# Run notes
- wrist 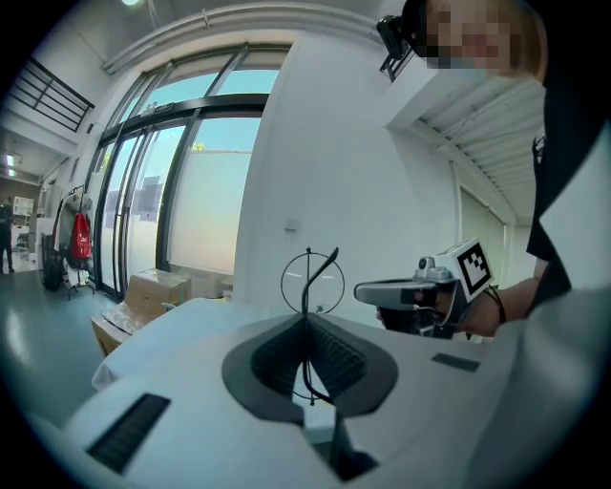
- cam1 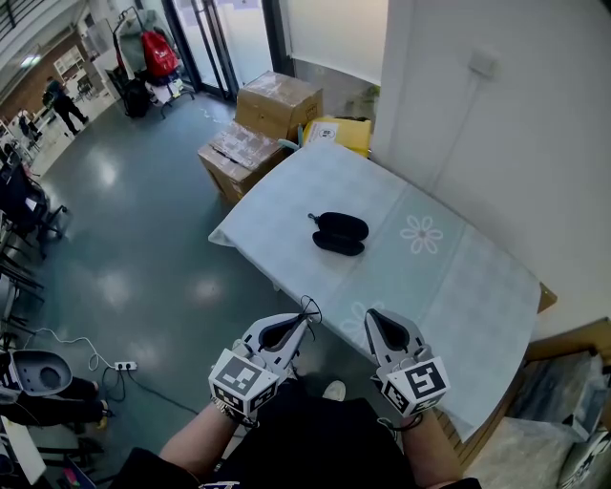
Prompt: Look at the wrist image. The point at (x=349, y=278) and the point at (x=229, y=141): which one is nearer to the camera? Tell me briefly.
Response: The point at (x=349, y=278) sits closer.

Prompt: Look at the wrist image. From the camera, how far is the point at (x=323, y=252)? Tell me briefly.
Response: About 105.5cm.

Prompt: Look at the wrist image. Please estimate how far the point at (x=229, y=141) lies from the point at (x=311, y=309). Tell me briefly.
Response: Roughly 187.0cm.

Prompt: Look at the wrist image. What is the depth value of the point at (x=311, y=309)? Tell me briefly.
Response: Maybe 104.6cm.

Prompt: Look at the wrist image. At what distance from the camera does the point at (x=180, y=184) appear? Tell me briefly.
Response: 120.8cm from the camera.

